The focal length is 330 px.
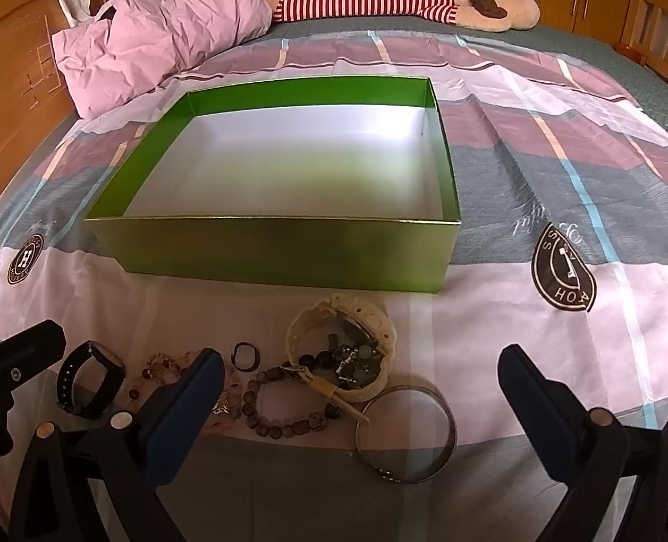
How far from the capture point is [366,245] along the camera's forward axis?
18.8cm

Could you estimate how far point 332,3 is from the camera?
0.720 m

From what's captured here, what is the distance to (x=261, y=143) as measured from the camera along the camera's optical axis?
349 mm

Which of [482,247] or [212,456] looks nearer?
[212,456]

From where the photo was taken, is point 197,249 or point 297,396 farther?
point 197,249

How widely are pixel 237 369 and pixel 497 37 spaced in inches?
36.96

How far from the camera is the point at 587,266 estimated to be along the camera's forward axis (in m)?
0.218

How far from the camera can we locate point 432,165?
260 millimetres

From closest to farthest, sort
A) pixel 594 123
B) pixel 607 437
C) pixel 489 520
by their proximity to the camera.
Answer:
pixel 607 437 < pixel 489 520 < pixel 594 123

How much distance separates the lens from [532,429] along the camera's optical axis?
0.073 m

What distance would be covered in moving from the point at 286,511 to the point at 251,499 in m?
0.022

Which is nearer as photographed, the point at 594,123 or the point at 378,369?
the point at 378,369

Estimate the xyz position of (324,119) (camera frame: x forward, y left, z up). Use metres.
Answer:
(0.328, 0.012, 0.163)

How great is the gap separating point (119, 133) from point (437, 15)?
2.822ft

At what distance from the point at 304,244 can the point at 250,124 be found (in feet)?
0.741

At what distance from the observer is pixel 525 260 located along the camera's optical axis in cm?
22.8

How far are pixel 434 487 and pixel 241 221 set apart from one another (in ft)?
0.621

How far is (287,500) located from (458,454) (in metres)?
0.103

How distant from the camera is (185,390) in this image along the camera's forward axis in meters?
0.082

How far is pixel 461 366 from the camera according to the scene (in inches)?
7.51

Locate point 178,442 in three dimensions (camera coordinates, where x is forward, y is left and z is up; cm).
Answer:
(7.3, 4.3, -4.7)

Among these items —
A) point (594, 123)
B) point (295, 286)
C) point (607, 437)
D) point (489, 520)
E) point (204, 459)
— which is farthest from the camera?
point (594, 123)

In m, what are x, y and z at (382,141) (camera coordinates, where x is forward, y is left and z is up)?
(0.330, -0.051, 0.140)
